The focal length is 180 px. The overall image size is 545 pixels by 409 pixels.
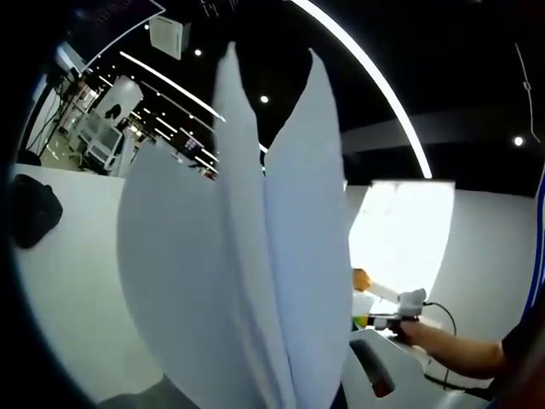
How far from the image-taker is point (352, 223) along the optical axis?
10.657ft

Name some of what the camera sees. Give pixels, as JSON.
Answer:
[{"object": "black bag", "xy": [34, 209]}]

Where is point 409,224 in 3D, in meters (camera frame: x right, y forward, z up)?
(1.894, 2.364, -0.305)

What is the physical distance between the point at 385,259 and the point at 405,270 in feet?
1.345

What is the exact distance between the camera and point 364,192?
3359 mm

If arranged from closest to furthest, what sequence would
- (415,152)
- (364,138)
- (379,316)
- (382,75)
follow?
(379,316) → (382,75) → (415,152) → (364,138)

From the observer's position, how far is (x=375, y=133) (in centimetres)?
229.2

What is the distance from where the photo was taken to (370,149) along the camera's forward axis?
267.8 centimetres

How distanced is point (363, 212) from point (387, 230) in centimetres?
67.5

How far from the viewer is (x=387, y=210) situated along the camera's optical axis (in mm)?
2804

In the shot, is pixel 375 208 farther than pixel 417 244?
Yes

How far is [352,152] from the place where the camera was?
3.020 m

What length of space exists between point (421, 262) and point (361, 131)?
7.026 ft

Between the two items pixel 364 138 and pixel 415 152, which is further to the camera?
pixel 364 138

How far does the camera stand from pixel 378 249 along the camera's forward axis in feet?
8.503

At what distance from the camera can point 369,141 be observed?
253.1 cm

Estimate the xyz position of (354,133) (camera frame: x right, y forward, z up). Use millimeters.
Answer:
(1044, 2560, 1137)

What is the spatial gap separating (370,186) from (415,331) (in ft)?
11.292
